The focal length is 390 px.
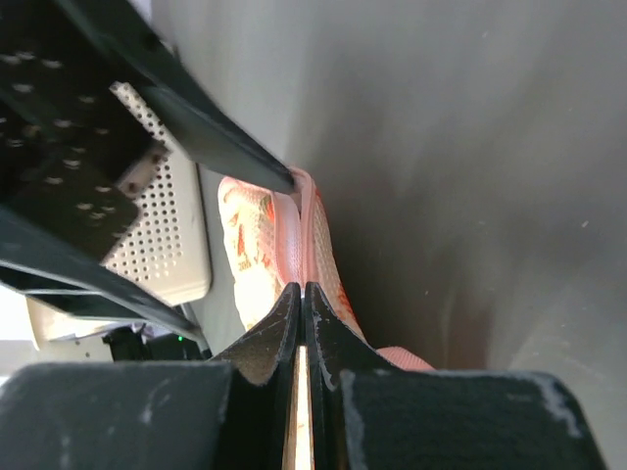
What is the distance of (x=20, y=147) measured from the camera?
0.506 feet

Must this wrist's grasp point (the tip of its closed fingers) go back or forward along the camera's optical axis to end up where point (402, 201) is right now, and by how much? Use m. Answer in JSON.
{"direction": "forward", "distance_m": 0.051}

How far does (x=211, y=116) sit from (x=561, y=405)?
0.509ft

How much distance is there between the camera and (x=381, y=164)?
0.684ft

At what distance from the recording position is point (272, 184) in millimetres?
176

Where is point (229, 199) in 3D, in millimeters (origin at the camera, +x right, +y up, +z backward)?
(-46, 22, -212)

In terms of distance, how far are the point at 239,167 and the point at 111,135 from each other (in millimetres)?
63

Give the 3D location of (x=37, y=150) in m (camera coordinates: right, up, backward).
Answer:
(-0.115, 0.037, -0.159)

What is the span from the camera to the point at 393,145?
0.654ft

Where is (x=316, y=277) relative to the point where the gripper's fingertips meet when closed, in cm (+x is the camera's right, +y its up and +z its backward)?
(0.5, 0.3, -1.6)

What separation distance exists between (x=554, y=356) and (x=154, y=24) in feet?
2.083

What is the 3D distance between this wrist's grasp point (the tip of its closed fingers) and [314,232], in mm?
34

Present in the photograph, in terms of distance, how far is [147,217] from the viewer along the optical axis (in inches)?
17.25

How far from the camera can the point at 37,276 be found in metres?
0.155

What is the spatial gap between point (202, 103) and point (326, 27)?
114mm

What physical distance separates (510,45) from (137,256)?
0.412 metres

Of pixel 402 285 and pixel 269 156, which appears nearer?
pixel 269 156

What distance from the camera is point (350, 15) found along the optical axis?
0.210m

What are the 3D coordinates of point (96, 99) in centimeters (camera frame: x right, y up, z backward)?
(-9.5, 6.1, -16.7)

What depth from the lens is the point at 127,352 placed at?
582 mm

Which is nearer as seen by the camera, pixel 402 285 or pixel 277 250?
pixel 277 250

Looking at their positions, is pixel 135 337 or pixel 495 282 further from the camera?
pixel 135 337

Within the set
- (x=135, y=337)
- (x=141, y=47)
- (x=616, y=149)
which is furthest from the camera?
(x=135, y=337)

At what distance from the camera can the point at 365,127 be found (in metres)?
0.214

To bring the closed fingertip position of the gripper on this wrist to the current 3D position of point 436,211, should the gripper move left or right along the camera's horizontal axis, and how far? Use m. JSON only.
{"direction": "right", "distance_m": 0.062}

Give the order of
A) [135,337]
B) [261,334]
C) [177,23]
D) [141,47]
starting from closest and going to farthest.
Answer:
[261,334] → [141,47] → [177,23] → [135,337]

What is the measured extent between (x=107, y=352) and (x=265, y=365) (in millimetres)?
580
